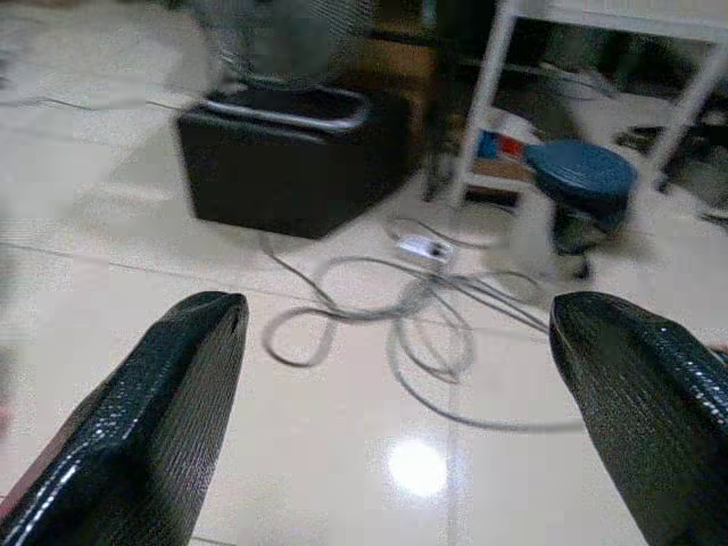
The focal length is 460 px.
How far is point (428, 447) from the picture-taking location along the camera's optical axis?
0.878 m

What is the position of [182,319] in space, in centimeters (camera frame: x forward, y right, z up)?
(8.0, -3.1, -0.9)

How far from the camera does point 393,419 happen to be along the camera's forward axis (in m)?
0.913

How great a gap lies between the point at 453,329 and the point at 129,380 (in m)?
1.060

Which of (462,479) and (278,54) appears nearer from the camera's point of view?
(462,479)

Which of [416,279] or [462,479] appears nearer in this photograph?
[462,479]

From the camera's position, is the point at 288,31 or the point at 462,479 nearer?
the point at 462,479

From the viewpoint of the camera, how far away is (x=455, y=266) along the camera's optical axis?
4.121ft

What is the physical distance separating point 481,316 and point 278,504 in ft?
2.036

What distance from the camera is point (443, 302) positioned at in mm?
1151

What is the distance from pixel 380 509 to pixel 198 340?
2.726 feet

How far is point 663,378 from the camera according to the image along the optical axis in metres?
0.068

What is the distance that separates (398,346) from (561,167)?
563 millimetres

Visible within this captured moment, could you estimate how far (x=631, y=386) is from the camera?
0.245ft

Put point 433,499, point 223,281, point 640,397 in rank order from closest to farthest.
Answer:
point 640,397 < point 433,499 < point 223,281

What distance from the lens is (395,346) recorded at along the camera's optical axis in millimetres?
1041

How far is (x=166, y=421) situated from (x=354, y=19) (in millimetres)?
1069

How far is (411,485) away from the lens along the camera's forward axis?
0.828 m

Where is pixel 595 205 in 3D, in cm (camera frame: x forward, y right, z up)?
(104.3, 53.3, 14.4)

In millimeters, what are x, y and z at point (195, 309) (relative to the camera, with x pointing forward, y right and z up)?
(84, -30, -7)

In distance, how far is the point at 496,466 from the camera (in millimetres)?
861

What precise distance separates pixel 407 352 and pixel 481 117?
2.238 ft

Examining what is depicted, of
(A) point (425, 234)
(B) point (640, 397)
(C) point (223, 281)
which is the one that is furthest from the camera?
(A) point (425, 234)
